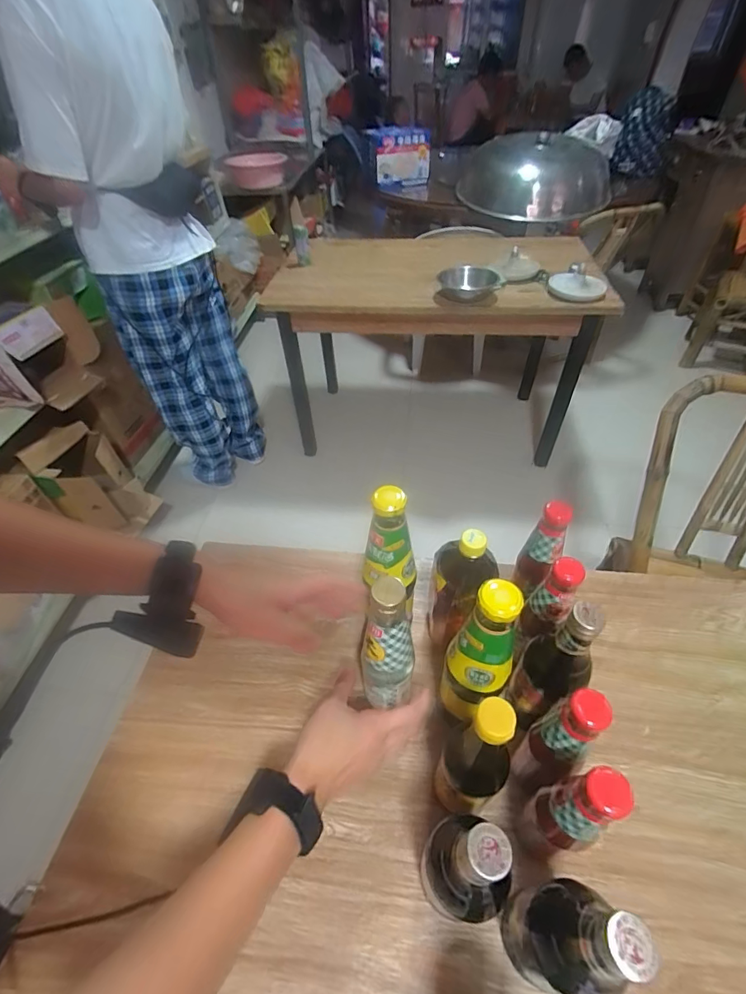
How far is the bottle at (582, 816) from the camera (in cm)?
39.4
